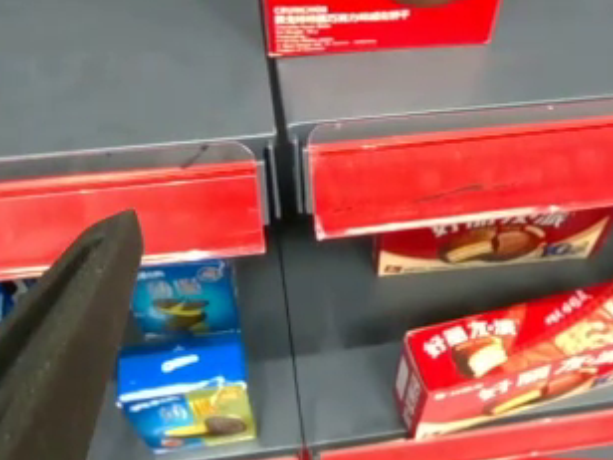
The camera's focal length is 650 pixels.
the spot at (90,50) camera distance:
28cm
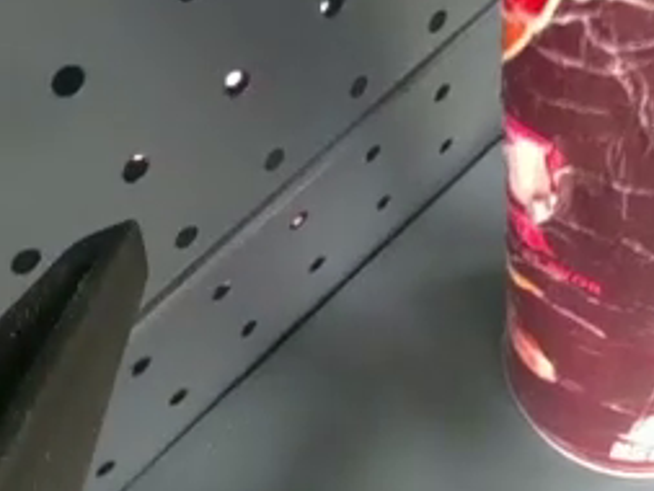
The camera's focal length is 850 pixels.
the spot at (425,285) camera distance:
23cm
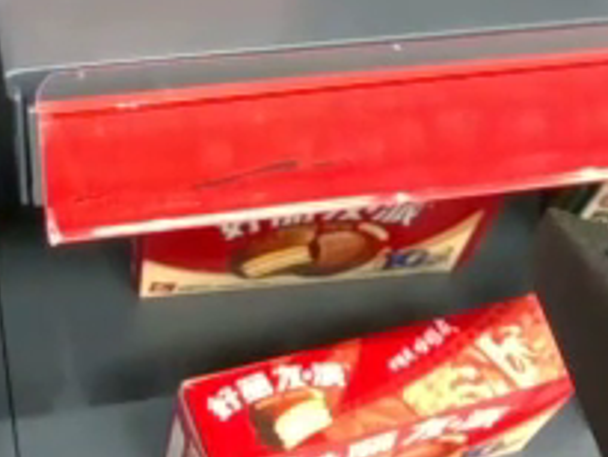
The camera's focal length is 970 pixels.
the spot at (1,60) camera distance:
24cm
